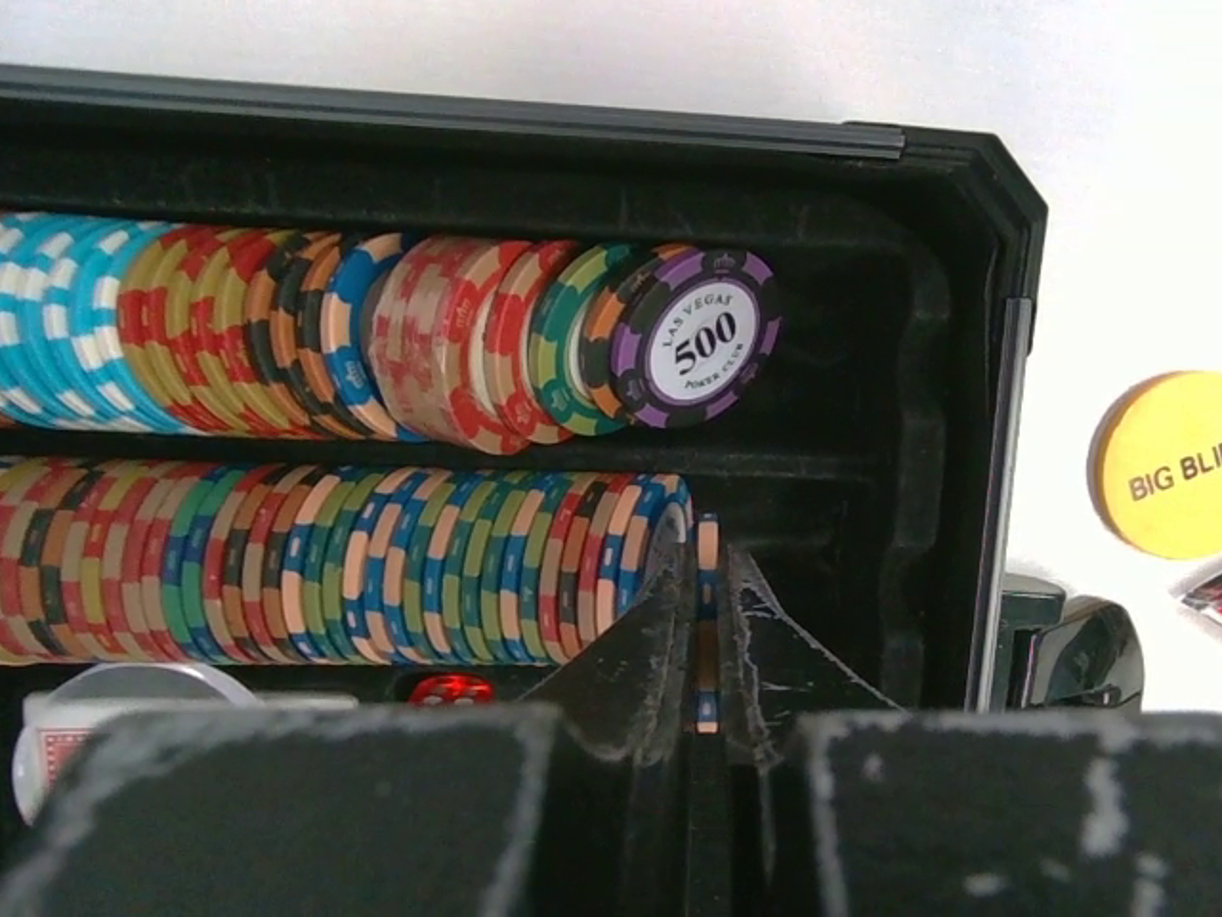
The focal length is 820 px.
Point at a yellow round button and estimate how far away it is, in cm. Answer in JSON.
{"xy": [1186, 440], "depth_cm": 20.2}
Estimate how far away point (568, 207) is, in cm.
14.7
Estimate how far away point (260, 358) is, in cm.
14.1
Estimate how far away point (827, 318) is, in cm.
17.6
